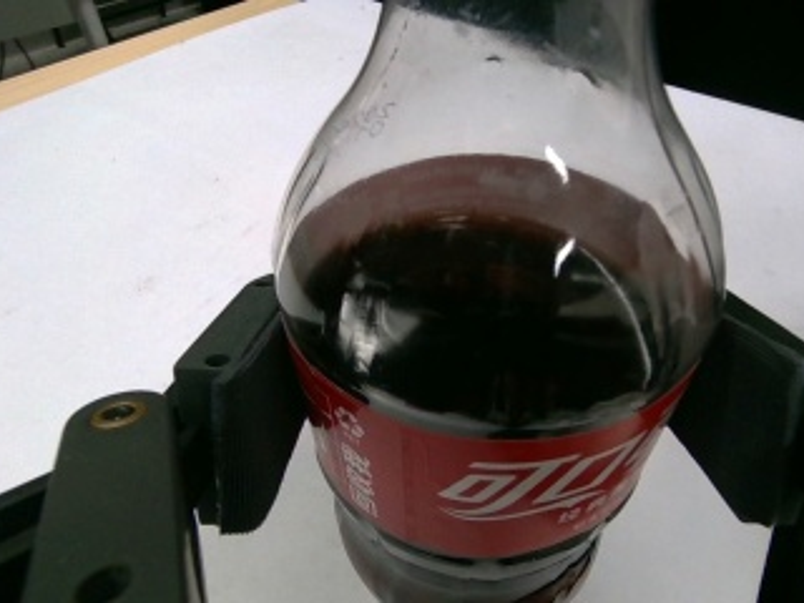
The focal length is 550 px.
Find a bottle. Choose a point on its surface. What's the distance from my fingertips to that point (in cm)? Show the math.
Where the fingertips would meet: pixel (489, 332), depth ≈ 11.2 cm
Bottle: pixel (501, 267), depth ≈ 6.5 cm
Forward = object depth - fingertip depth = 6.5 - 11.2 = -4.7 cm
Right of the fingertips ≈ -0.3 cm
Down from the fingertips ≈ -1.1 cm
Total distance = √(forward² + right² + down²) = √((-4.7)² + (-0.3)² + (-1.1)²) = 4.8 cm
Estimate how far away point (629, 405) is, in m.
0.067
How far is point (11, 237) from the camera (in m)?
0.277
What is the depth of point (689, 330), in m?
0.073
